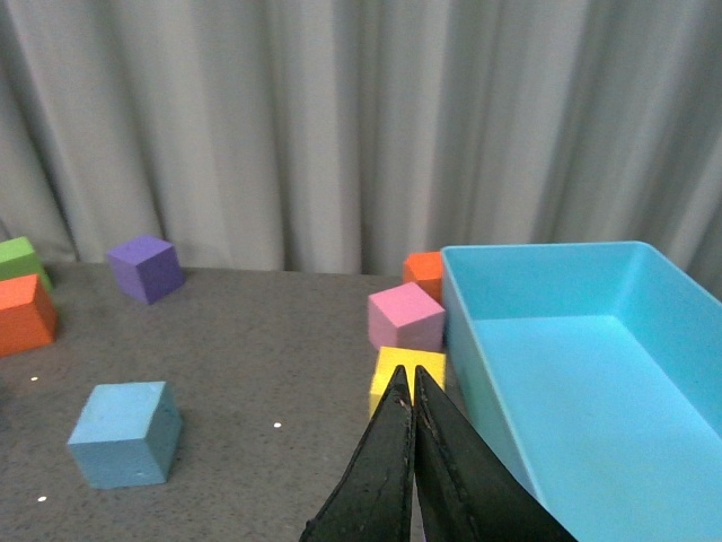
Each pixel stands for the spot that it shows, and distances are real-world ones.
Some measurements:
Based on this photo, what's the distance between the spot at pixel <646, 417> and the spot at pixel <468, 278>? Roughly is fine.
22cm.

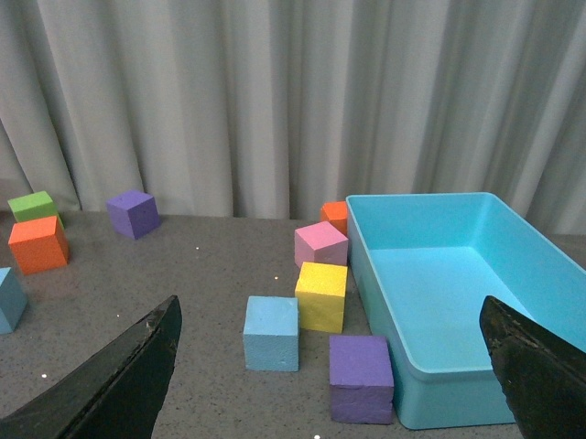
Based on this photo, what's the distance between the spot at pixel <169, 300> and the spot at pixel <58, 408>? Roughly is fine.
4cm.

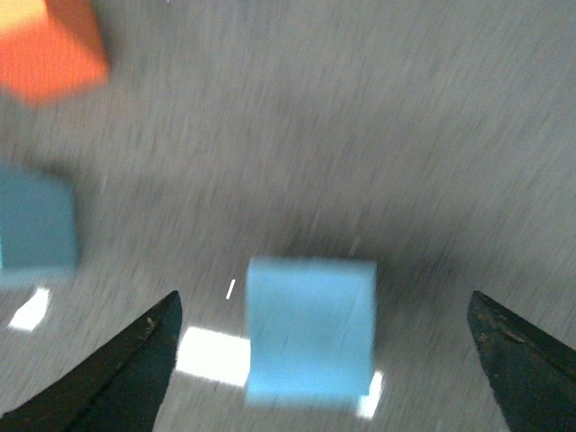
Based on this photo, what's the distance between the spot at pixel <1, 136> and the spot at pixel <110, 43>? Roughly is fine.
10cm.

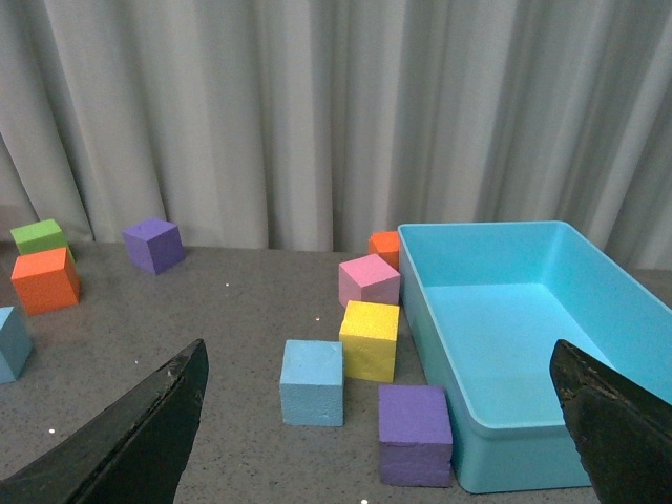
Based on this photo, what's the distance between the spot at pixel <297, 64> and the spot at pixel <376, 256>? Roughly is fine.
28cm.

